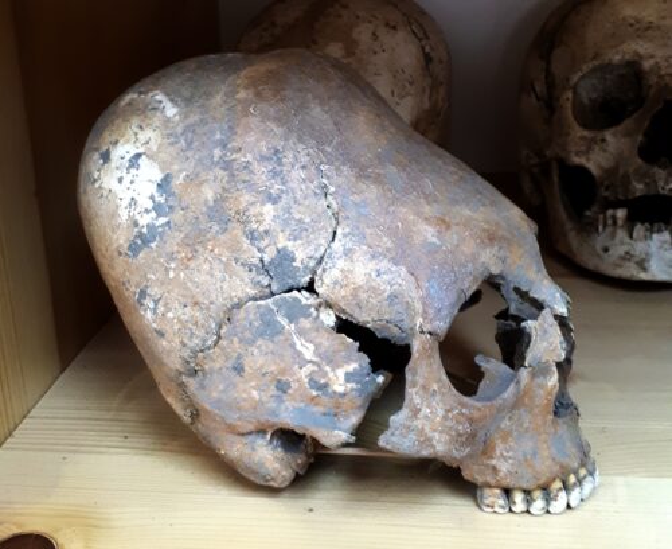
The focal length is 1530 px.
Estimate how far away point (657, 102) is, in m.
0.735
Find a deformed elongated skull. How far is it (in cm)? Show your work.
Pixel: (313, 260)
Edges: (104, 115), (592, 474)
Size in the image = √((592 − 104)² + (474 − 115)²) = 606 px
True size ≈ 22.3 cm
Depth = focal length × true size ÷ size in the image = 1530 × 22.3 ÷ 606 = 56.3 cm
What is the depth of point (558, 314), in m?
0.586
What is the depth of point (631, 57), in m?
0.736
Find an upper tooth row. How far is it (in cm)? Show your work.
Pixel: (542, 495)
Edges: (480, 506), (597, 485)
Size in the image = √((597 − 480)² + (506 − 485)²) = 119 px
True size ≈ 4.4 cm
Depth = focal length × true size ÷ size in the image = 1530 × 4.4 ÷ 119 = 56.6 cm
